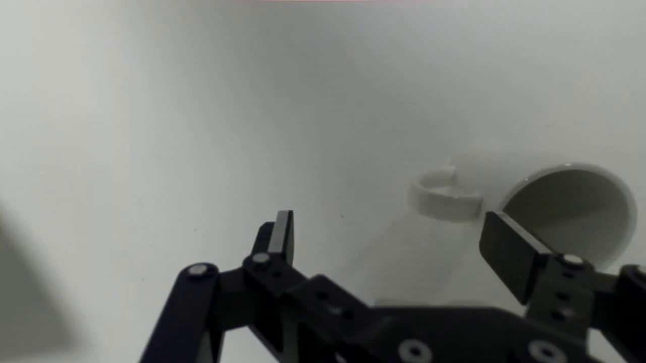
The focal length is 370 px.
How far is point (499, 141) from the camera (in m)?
0.280
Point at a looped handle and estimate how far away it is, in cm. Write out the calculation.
Position in the image: (446, 208)
Endpoints: (442, 220), (451, 166)
Span in pixels = √((451 - 442)² + (220 - 166)²) = 55 px
True span ≈ 4.4 cm
Distance from the camera = focal length × true span / span in pixels = 370 × 4.4 / 55 = 29.6 cm
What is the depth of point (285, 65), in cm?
26.7
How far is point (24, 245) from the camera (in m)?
0.324
